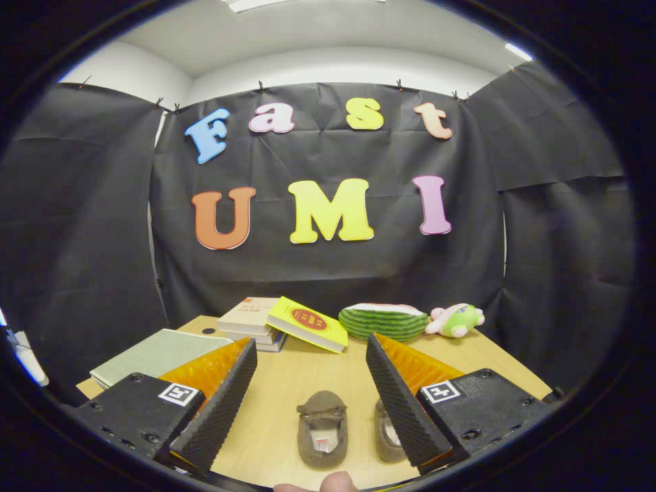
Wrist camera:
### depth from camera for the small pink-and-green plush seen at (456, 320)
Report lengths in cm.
That's 57.6 cm.

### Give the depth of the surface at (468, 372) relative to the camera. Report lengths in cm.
The surface at (468, 372) sits about 38.3 cm away.

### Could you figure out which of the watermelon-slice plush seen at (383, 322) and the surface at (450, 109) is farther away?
The surface at (450, 109).

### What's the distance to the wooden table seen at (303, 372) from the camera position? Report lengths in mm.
The depth is 483 mm.

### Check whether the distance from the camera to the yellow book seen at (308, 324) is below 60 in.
Yes.

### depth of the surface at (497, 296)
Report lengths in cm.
Roughly 87.9 cm.

